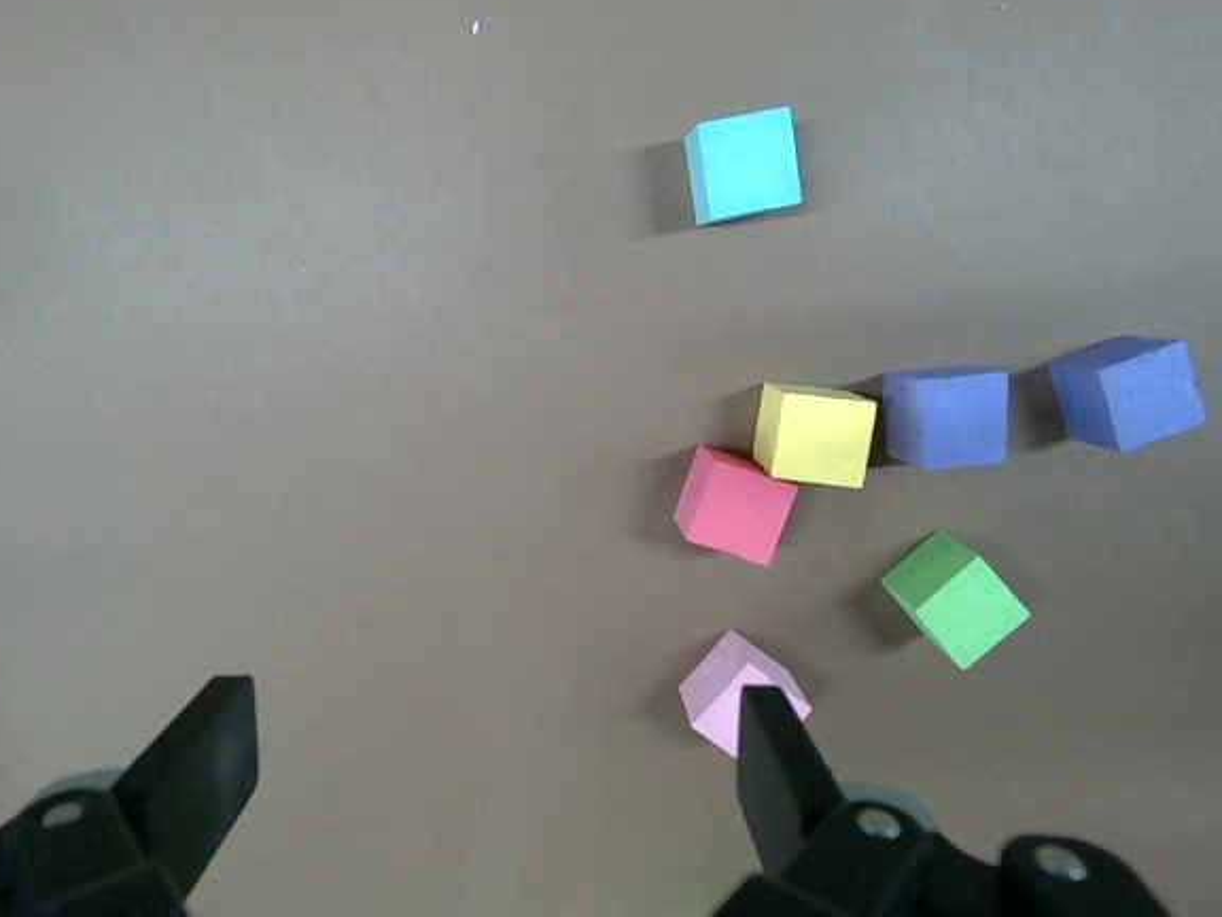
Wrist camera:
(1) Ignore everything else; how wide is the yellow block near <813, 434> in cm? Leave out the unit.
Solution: 7
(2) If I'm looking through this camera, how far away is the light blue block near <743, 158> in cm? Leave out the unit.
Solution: 52
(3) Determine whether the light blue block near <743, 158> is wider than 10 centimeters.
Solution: No
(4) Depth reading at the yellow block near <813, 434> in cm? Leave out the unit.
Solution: 55
